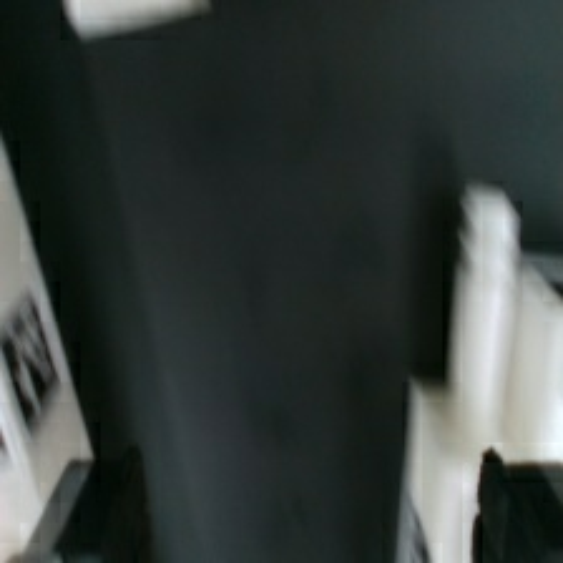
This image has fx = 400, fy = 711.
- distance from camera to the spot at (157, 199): 14.5 cm
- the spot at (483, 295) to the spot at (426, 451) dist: 4.2 cm
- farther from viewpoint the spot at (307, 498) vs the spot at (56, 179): The spot at (307, 498)
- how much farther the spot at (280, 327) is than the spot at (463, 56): 2.2 cm
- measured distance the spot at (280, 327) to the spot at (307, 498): 4.6 cm
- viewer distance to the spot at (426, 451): 16.3 cm
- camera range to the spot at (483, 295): 15.0 cm
